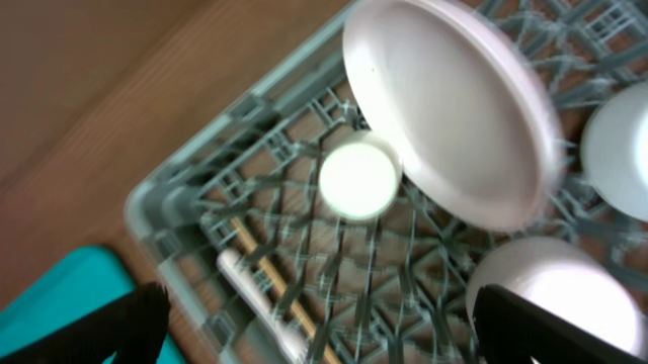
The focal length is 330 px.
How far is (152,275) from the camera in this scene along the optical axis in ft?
1.352

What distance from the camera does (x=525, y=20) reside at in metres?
0.309

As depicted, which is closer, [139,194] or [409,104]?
[409,104]

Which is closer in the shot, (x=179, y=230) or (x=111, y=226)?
(x=179, y=230)

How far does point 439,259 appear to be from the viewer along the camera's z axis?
333 mm

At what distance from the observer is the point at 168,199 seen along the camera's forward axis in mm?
334

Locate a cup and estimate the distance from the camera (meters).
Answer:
[355, 181], 0.242 meters

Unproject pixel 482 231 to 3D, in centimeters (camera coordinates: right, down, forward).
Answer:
(15.6, 4.9, 31.7)

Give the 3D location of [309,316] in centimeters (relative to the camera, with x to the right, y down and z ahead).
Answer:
(-1.3, 14.6, 35.0)

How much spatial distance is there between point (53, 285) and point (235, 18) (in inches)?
16.64

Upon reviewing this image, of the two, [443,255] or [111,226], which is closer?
[443,255]

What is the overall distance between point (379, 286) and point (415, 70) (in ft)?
0.728

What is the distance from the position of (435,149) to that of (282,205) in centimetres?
18.0

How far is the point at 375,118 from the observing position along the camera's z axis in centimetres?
28.9

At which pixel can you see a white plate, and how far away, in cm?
[447, 112], 23.8 cm

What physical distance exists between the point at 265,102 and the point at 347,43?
0.292 feet

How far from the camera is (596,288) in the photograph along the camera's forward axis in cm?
22.9

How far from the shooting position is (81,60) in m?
0.355

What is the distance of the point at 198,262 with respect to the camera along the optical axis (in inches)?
13.11
